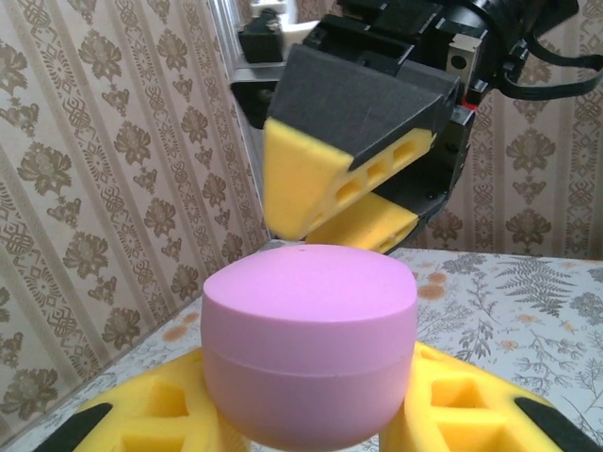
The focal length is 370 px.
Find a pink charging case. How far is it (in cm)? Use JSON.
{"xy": [308, 325], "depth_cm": 5.3}
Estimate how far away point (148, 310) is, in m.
0.64
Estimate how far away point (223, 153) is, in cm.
78.4
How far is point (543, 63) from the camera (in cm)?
52.9
